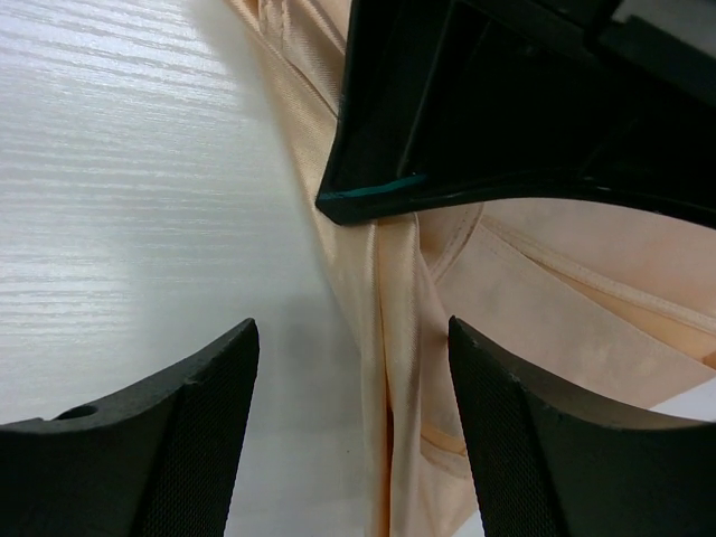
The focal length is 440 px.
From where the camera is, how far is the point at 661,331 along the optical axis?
0.749 ft

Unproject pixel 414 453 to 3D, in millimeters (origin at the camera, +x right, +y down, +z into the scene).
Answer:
(22, 69, 162)

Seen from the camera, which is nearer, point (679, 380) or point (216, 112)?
point (216, 112)

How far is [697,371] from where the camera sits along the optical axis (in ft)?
0.794

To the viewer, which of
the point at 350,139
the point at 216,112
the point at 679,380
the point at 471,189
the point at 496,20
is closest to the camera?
the point at 496,20

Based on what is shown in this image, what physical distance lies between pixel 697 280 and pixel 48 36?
11.88 inches

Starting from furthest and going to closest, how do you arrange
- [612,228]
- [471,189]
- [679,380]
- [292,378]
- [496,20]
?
[679,380] → [612,228] → [292,378] → [471,189] → [496,20]

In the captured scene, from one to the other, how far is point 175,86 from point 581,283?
0.192 meters

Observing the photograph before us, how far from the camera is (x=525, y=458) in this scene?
8.2 cm

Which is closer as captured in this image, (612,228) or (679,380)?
(612,228)

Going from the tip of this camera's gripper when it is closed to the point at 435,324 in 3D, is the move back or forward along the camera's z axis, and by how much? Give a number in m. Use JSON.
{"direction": "forward", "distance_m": 0.021}

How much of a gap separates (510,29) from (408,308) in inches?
3.34

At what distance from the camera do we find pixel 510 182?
9.5cm

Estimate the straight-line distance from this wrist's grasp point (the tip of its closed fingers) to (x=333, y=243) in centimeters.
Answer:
3.3

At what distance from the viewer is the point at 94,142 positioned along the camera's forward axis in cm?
13.9

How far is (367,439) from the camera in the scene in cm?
17.2

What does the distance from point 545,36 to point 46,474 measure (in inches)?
3.68

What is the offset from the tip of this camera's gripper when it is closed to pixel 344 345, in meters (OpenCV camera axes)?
(-0.003, 0.010, 0.028)

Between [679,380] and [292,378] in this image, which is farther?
[679,380]

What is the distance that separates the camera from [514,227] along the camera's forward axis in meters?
0.191

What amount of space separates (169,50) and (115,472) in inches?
5.18

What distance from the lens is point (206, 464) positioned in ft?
0.325

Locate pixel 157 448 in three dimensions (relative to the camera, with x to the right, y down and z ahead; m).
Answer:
(-0.034, 0.031, 0.075)

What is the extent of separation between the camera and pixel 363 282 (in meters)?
0.149

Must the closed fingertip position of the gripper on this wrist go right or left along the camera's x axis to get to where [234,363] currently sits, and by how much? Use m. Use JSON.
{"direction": "left", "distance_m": 0.032}

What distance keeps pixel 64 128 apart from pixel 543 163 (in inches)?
5.52

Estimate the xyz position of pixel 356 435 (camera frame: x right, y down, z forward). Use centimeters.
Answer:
(0.0, 7.0, 18.5)
